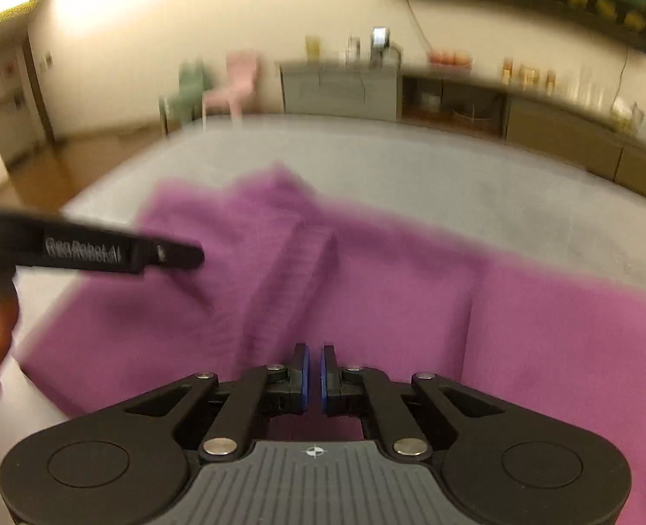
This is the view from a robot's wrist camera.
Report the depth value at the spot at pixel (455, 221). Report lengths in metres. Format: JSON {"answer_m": 0.31}
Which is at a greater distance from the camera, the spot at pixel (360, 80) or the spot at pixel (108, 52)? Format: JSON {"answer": "spot at pixel (108, 52)"}
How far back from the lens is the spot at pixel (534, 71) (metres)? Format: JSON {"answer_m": 1.18}
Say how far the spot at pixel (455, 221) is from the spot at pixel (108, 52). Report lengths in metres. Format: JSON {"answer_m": 3.63}
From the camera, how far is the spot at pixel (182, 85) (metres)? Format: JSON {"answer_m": 2.15}
